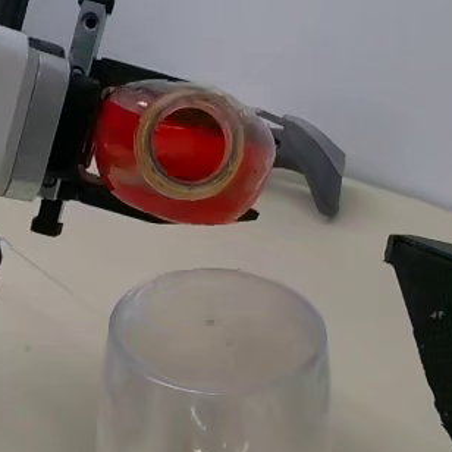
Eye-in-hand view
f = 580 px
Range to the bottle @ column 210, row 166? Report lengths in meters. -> Close to 0.163 m.
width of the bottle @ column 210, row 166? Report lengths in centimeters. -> Maybe 5.6 cm.
